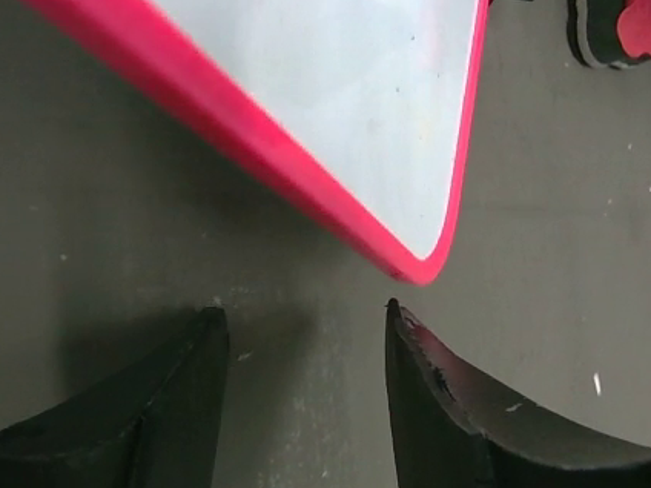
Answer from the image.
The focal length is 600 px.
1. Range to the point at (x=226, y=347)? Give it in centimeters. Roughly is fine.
It's about 15cm away.
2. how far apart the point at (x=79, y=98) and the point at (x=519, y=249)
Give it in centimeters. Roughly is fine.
Somewhere around 15cm.
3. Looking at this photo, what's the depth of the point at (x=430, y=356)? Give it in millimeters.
About 116mm.
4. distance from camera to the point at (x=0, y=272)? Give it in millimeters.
The camera is 126mm from the point at (x=0, y=272).
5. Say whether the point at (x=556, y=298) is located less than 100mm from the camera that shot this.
No
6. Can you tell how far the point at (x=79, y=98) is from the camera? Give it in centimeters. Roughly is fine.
Roughly 14cm.
